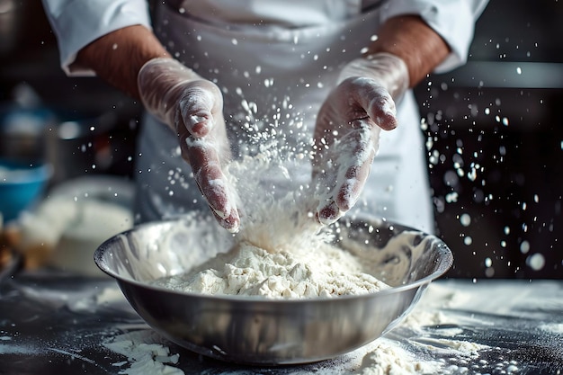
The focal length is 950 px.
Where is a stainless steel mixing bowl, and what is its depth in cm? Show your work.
Location: (270, 316)
Endpoints: (121, 290), (442, 273)
Span in the image = √((442 - 121)² + (290 - 273)²) = 321 px
Physical span ≈ 29.0 cm
Depth = focal length · physical span / span in the image = 950 · 29.0 / 321 = 85.8 cm
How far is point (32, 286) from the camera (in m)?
1.137
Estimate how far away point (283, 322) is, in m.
0.827
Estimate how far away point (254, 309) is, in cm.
82.0
